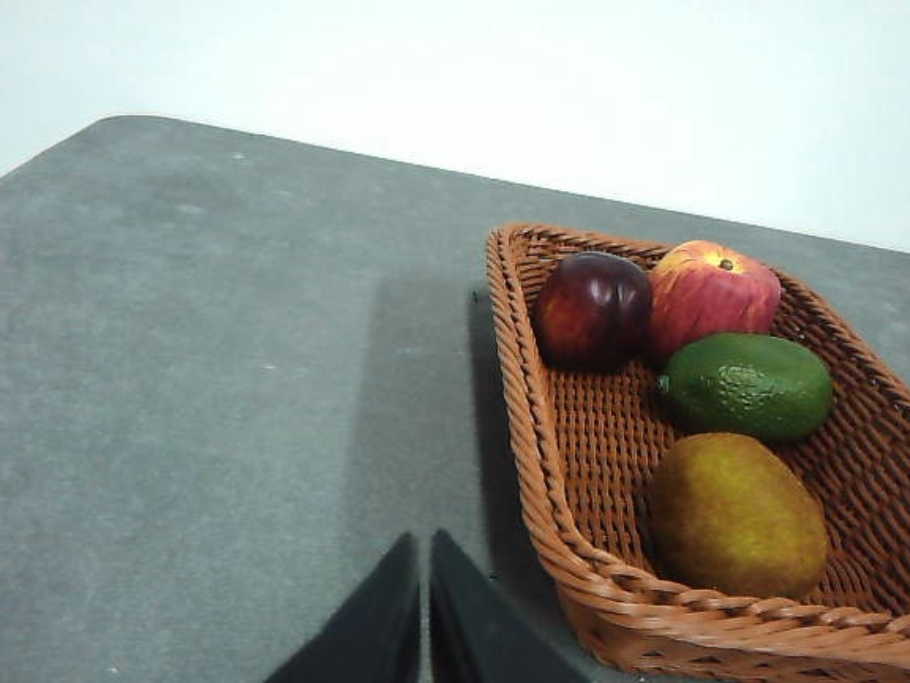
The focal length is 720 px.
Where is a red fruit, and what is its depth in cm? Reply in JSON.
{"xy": [714, 291], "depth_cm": 38.0}
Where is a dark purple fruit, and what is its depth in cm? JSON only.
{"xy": [591, 309], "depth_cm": 37.2}
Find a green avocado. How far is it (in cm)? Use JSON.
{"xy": [746, 384], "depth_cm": 33.9}
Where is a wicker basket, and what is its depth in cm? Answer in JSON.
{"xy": [541, 411], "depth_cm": 26.9}
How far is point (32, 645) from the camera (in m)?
0.222
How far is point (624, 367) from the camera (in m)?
0.412
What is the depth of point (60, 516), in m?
0.265
